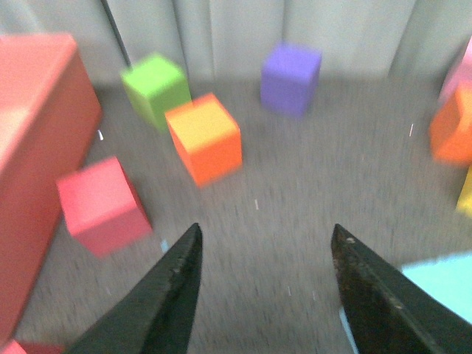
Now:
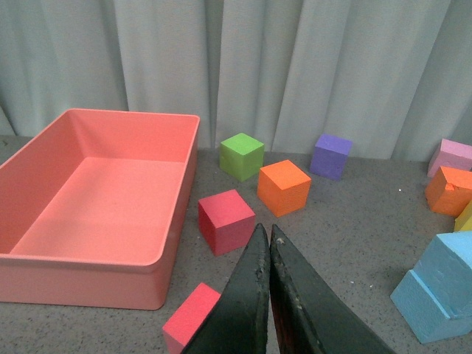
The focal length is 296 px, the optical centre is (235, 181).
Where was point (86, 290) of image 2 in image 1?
out of view
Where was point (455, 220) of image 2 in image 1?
[467, 171]
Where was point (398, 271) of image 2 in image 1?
hidden
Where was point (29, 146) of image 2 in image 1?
out of view
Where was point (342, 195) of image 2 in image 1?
[303, 141]
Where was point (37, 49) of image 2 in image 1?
out of view
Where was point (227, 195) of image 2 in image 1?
[101, 172]
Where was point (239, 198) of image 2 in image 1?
[119, 175]
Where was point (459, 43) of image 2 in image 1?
out of view
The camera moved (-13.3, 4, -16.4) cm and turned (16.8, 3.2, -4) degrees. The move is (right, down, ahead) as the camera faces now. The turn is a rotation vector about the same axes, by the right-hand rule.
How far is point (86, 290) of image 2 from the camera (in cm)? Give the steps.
Same point in image 1: out of view, so can't triangulate
Depth by eye ≈ 30.9 cm
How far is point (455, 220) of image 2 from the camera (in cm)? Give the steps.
Same point in image 1: (467, 171)
Lens distortion: small
Corrected for the turn = (467, 171) rotated by (-16.8, -3.2, 4) degrees = (447, 274)
Shift in y = 274 - 220 = 54 px
Pixels from centre = 274 - 181 = 93 px
Depth = (focal length · move down - pixels from centre · move ahead) / shift = (296 · 4 - 93 · (-16.4)) / 54 = (1184 - (-1525.2)) / 54 = 2709.2 / 54 = 50.2 cm
